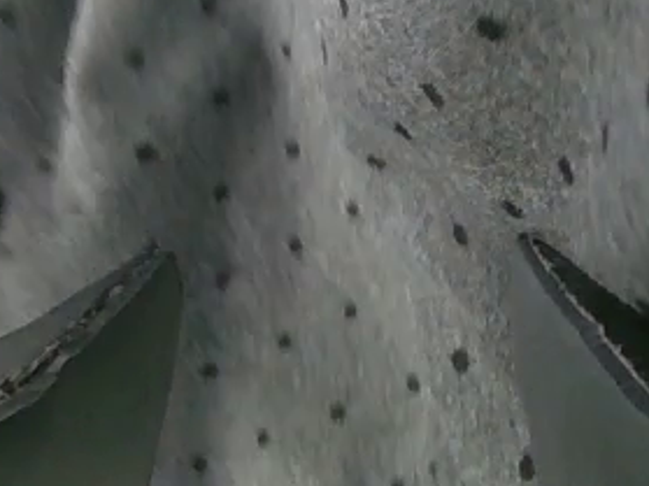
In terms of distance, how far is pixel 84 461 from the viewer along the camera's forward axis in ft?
0.344

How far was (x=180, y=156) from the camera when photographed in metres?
0.194

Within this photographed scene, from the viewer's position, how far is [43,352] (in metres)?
0.101

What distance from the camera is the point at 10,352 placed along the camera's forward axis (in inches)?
4.02

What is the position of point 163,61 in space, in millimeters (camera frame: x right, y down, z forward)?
(-33, -38, 189)

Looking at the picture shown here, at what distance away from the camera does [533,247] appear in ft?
0.439

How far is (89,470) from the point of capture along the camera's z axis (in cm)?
10.7

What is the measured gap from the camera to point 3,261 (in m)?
0.221

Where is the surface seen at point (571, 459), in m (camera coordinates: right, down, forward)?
(0.029, 0.025, 0.108)

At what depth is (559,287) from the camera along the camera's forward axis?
118 millimetres

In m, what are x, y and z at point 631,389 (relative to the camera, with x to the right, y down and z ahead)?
(0.029, 0.014, 0.086)

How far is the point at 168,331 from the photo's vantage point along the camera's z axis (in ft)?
0.467
